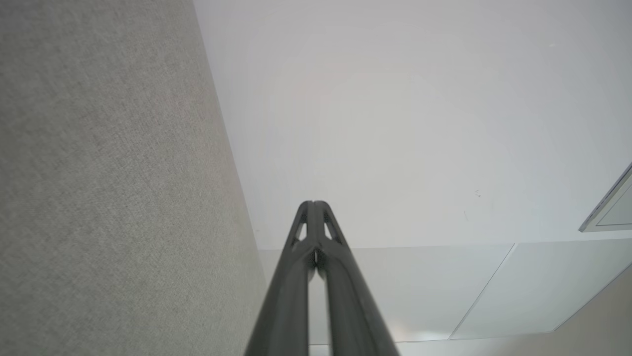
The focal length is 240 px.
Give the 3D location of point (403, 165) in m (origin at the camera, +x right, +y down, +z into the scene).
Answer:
(0.237, -0.016, 0.643)

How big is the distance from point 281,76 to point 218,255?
15.30 inches

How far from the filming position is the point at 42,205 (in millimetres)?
123

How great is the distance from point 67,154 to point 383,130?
555mm

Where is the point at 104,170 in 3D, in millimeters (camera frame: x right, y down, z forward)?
(-142, -1, 162)

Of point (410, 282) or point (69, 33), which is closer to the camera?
point (69, 33)

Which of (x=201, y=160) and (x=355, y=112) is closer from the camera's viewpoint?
(x=201, y=160)

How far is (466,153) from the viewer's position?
0.600 metres

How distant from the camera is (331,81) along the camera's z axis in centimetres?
53.5

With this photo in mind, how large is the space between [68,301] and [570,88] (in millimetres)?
802

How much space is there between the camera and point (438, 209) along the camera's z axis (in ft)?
2.383

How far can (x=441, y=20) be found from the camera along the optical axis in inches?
16.81

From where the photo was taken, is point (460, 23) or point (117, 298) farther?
point (460, 23)

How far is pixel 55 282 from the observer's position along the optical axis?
0.129m

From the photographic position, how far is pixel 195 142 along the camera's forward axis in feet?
0.938

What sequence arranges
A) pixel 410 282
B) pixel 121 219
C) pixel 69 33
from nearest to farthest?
pixel 69 33 < pixel 121 219 < pixel 410 282

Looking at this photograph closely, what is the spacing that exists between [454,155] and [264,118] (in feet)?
1.590

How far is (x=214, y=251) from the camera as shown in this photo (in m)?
0.321

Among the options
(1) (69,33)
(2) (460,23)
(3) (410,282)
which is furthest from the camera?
(3) (410,282)

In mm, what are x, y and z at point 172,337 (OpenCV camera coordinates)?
(-135, 159, 226)

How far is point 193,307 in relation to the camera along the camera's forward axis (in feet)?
0.866

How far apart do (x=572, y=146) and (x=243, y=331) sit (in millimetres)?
847

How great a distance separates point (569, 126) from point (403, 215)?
1.490 feet
